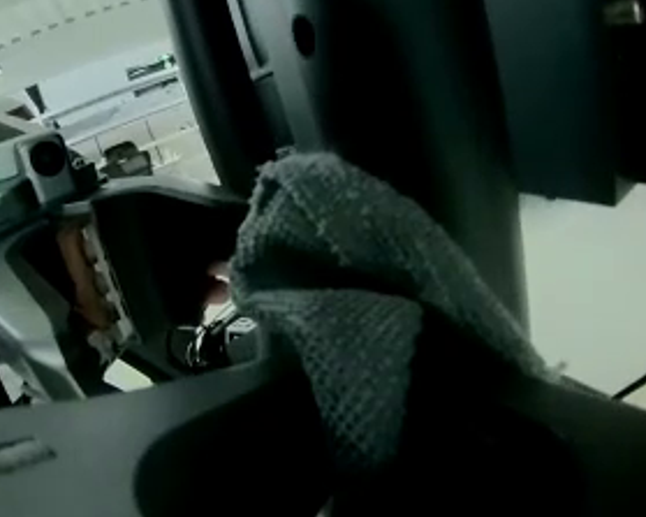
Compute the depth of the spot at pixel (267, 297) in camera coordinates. It's roughly 10 cm from the lens.
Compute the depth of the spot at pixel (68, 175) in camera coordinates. It's roughly 16 cm from the lens.
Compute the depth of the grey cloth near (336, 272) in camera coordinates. It's roughly 10 cm from the lens.
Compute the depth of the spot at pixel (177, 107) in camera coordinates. It's roughly 446 cm from the lens.
